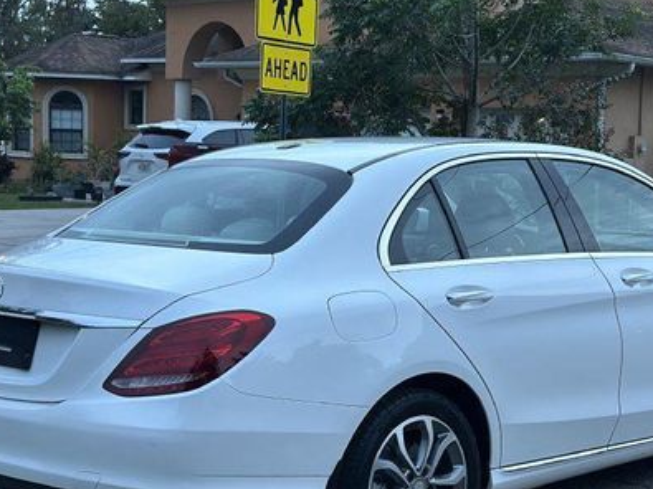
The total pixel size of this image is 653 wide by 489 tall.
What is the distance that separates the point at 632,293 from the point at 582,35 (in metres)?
9.05

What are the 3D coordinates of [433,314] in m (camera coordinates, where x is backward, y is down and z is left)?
(-4.73, 0.26, -0.39)

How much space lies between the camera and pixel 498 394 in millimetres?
4936

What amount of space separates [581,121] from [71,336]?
39.2ft

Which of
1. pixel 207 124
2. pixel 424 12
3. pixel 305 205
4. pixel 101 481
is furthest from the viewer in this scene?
pixel 207 124

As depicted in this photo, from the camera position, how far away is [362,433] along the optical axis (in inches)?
177

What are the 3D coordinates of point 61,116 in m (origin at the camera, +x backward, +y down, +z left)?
(-38.07, -3.70, 7.63)

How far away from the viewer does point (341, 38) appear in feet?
48.3

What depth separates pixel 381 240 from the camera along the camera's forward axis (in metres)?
4.80

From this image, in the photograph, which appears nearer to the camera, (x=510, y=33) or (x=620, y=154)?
(x=510, y=33)

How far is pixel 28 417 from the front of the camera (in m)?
4.31

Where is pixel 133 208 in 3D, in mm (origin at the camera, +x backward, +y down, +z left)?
(-5442, -147, 802)

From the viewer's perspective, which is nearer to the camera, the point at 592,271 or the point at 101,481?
the point at 101,481

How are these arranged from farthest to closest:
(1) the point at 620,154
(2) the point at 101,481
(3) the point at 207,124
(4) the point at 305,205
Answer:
(3) the point at 207,124, (1) the point at 620,154, (4) the point at 305,205, (2) the point at 101,481

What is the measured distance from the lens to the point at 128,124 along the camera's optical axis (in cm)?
3801

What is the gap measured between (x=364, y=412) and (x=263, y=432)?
0.40 metres

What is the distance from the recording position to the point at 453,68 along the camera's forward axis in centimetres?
1470

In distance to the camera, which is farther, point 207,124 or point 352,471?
point 207,124

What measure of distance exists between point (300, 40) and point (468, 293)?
19.1 feet

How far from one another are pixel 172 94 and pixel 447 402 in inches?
1199

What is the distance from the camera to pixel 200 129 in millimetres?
24246

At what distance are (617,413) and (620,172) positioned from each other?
3.92 ft

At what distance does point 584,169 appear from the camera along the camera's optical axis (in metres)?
5.84
